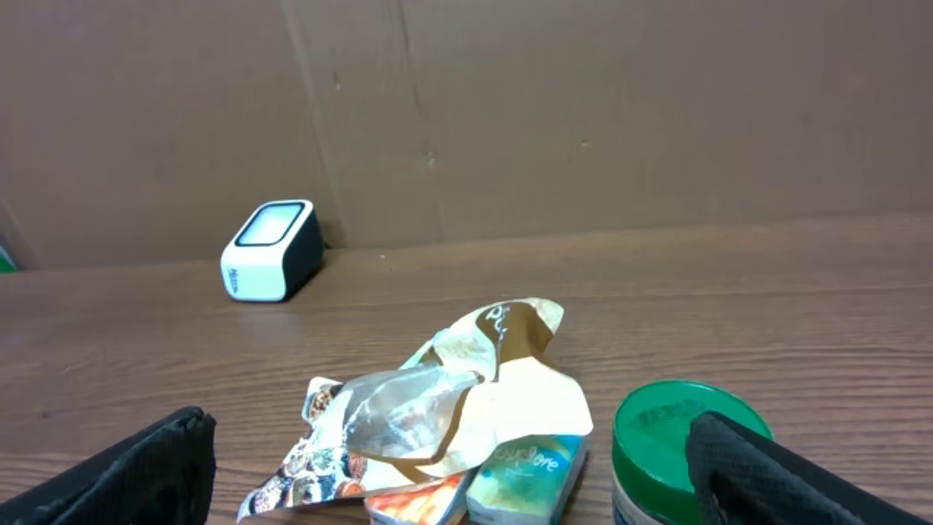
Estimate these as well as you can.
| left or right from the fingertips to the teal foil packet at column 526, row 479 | right |
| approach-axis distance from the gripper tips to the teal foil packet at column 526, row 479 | 0.12 metres |
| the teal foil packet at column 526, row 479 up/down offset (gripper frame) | down: 0.15 metres |
